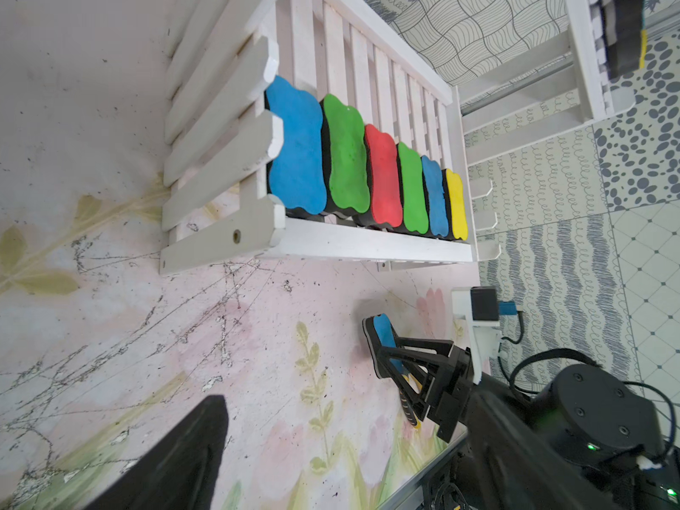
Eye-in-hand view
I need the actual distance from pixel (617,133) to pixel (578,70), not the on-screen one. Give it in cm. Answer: About 60.2 cm
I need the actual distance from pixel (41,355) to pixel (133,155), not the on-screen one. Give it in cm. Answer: About 14.5 cm
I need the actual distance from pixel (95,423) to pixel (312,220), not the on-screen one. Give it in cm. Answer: About 19.8 cm
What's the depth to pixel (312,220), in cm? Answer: About 18.1 cm
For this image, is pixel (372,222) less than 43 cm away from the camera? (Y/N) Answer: Y
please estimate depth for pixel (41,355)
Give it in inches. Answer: About 7.5 in
